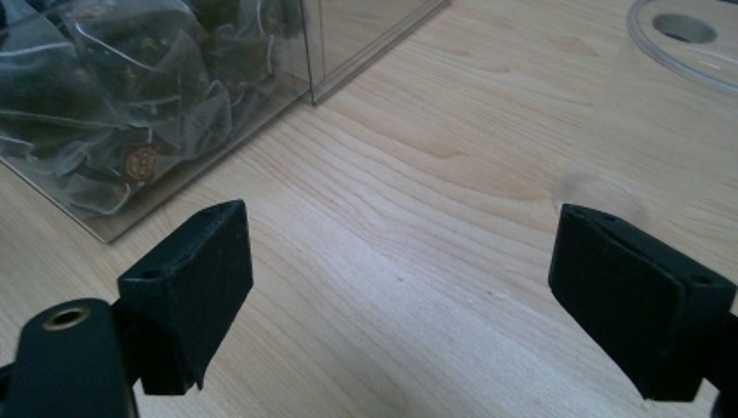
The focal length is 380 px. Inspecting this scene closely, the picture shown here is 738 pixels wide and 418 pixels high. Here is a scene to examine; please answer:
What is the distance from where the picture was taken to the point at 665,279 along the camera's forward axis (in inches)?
2.51

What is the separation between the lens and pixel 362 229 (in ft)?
0.622

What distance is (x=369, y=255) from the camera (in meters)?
0.181

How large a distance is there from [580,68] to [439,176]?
0.159 m

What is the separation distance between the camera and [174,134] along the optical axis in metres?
0.179

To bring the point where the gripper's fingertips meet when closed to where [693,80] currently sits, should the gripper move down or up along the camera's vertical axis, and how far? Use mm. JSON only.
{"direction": "up", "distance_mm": 48}

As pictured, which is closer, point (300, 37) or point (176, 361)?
point (176, 361)

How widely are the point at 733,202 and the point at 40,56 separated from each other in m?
0.322

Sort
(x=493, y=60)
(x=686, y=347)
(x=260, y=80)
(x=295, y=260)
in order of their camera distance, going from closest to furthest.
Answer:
(x=686, y=347)
(x=295, y=260)
(x=260, y=80)
(x=493, y=60)

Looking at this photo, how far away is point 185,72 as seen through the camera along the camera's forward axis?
168 millimetres

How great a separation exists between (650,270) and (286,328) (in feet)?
0.431

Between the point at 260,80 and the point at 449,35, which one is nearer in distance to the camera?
the point at 260,80

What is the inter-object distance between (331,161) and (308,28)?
7.2 centimetres

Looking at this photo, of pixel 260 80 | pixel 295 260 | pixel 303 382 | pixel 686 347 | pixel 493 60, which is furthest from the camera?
pixel 493 60

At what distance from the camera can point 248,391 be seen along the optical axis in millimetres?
145

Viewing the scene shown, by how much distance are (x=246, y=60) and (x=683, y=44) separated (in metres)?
0.339

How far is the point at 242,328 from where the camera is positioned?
159 mm

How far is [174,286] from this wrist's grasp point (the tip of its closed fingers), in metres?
0.065

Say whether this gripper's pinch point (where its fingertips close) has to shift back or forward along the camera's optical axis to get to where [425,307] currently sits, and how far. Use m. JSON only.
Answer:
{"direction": "forward", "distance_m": 0.054}

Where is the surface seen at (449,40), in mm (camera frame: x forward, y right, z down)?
(296, 64, -132)

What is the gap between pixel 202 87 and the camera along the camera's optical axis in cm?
17.9

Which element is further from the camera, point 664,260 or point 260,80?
point 260,80

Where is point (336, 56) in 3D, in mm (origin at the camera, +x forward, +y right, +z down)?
(237, -20, -95)

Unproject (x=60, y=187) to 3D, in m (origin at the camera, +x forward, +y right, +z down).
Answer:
(0.150, -0.123, -0.009)

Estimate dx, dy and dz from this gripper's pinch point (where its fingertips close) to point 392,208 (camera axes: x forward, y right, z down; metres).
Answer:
(0.085, 0.004, -0.007)

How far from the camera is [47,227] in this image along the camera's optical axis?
0.617 feet

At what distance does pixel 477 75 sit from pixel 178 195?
0.211m
